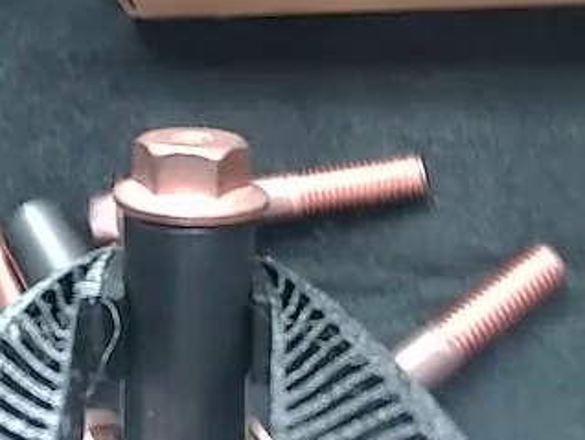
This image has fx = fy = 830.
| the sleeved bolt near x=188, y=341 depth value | 117 mm. |
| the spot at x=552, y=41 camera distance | 213 mm. |
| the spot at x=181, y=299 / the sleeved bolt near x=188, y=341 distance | 6 mm. |
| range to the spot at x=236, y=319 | 120 mm. |
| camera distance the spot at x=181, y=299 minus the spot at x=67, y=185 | -112 mm. |
